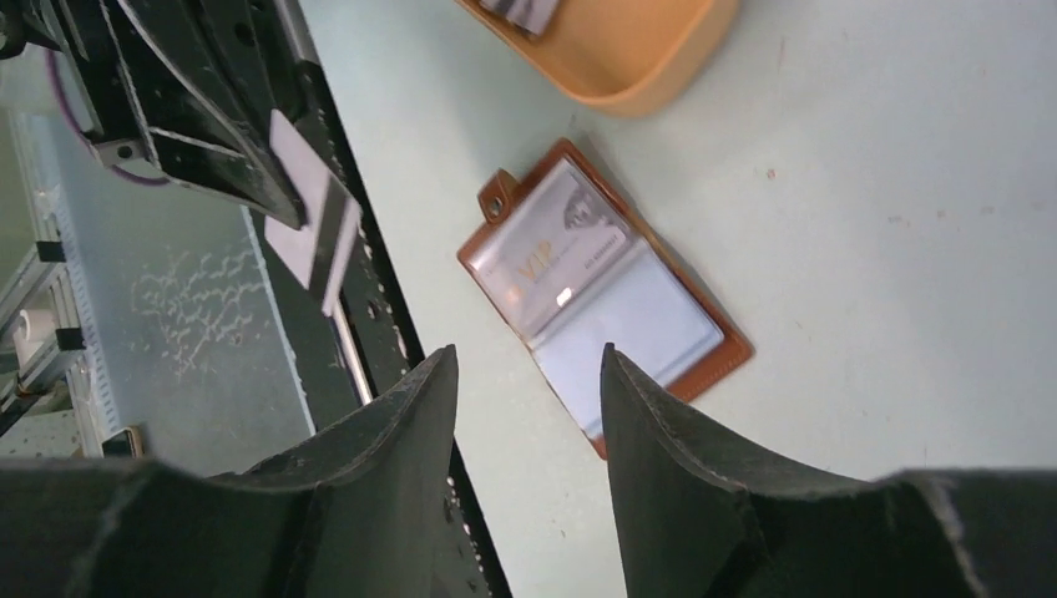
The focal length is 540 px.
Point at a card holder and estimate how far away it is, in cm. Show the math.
Position in the image: (585, 283)
Opposite edges: (521, 338), (659, 239)
Span in pixels = sqrt((659 - 521)**2 + (338 - 239)**2) = 170 px
Actual span ~ 9.9 cm
Distance from the camera = focal length * actual span / span in pixels = 540 * 9.9 / 170 = 31.4 cm
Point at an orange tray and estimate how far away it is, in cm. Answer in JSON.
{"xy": [622, 50], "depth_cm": 29.3}
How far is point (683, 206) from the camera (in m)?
0.28
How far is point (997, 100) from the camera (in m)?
0.21
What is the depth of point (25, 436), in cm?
81.1
